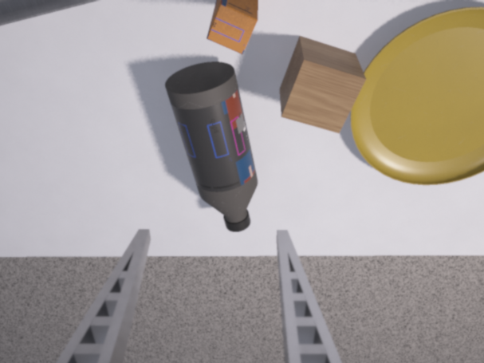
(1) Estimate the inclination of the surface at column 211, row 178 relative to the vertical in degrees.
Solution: ~77°
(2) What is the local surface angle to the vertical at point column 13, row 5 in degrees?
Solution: ~90°
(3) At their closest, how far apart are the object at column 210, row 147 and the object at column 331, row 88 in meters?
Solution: ~0.036 meters
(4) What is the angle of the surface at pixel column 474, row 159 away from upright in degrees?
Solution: ~69°
